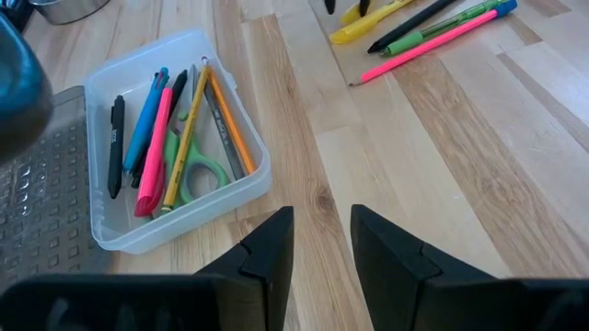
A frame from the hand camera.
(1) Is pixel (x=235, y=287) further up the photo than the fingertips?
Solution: no
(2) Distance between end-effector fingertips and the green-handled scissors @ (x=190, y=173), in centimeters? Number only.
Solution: 17.0
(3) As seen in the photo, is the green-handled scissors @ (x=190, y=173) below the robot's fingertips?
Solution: no
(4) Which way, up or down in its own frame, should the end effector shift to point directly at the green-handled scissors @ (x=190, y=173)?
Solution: down
